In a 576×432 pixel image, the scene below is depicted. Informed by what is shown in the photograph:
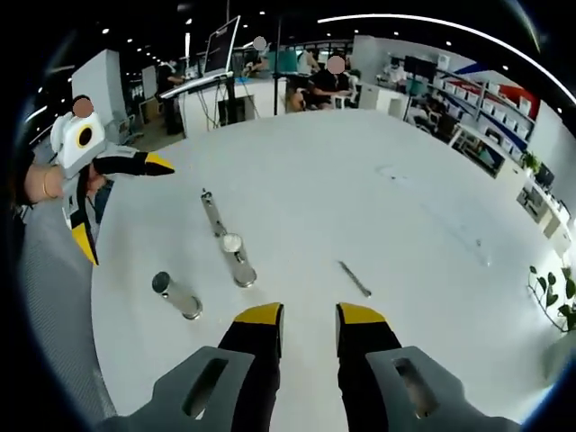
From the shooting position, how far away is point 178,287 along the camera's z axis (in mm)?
128

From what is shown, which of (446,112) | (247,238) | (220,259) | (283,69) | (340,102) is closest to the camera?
(220,259)

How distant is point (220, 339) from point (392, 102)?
3868mm

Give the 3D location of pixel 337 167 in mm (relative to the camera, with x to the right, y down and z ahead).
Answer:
(73, -102, 360)

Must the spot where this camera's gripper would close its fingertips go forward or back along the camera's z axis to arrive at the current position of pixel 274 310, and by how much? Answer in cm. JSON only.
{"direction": "back", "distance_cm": 3.0}

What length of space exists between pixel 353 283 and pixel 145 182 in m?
0.448

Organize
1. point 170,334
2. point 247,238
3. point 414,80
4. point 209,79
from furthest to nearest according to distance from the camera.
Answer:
point 414,80 → point 209,79 → point 247,238 → point 170,334

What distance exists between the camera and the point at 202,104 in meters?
1.439

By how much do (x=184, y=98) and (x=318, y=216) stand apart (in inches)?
76.18

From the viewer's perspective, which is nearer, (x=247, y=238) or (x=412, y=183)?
(x=247, y=238)

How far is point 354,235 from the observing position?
24.2cm

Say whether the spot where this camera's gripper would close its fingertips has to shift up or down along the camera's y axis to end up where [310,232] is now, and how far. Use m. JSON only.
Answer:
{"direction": "up", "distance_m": 0.045}

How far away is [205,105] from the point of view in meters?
1.466

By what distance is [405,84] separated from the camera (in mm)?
2755

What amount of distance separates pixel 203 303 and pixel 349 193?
26.1 cm

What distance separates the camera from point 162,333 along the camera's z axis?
134mm

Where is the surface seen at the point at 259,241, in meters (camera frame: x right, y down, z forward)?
(-0.049, 0.027, 0.229)

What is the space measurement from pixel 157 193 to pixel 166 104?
139.45 inches

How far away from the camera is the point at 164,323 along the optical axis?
14.2 cm

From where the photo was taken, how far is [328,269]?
20.6 centimetres

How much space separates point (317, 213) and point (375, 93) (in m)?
3.302

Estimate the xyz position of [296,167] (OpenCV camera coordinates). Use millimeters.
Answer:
(-6, -98, 351)

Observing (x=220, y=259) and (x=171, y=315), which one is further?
(x=220, y=259)

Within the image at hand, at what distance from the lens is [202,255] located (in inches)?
8.21

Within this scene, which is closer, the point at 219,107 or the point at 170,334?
the point at 170,334

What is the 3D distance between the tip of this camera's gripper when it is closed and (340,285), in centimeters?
7.8

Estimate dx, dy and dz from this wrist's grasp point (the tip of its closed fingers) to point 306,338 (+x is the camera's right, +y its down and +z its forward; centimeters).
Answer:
(0.2, 4.8, 2.7)
